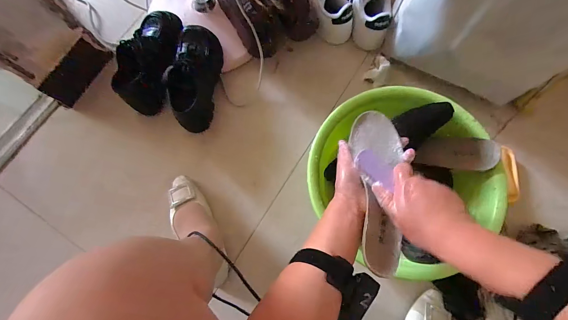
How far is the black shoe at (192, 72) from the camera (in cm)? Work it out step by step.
Edge pixels: (202, 26), (184, 128)
Actual size across the line of sight ≈ 24.4 cm
Apparent size = √((202 - 184)² + (128 - 26)²) = 104 px
Focal length ≈ 270 px
Depth = focal length · actual size / apparent size = 270 · 24.4 / 104 = 63.3 cm
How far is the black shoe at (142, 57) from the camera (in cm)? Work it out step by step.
Edge pixels: (165, 10), (140, 113)
Actual size across the line of sight ≈ 25.2 cm
Apparent size = √((165 - 140)² + (113 - 10)²) = 106 px
Depth = focal length · actual size / apparent size = 270 · 25.2 / 106 = 64.2 cm
